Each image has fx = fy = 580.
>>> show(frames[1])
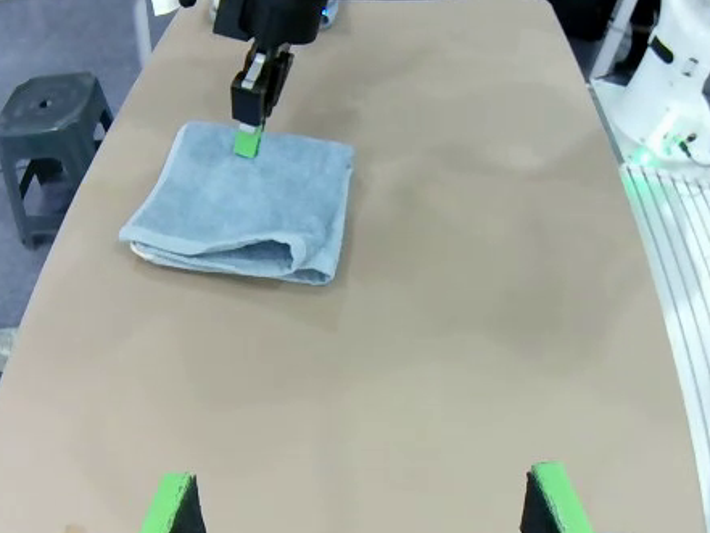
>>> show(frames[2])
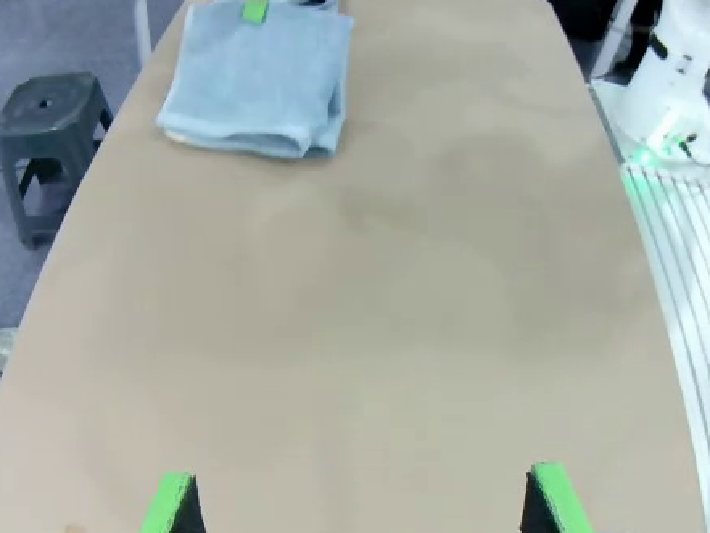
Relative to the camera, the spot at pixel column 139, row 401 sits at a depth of 0.422 meters.
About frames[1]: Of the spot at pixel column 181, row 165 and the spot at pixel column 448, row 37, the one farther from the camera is the spot at pixel column 448, row 37.
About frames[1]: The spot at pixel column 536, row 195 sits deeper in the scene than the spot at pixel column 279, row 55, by 0.115 meters.
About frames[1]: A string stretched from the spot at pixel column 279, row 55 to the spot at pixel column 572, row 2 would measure 2.334 meters.
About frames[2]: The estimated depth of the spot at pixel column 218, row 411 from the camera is 0.424 meters.
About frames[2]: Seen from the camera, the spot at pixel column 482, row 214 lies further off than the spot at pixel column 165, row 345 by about 0.124 meters.
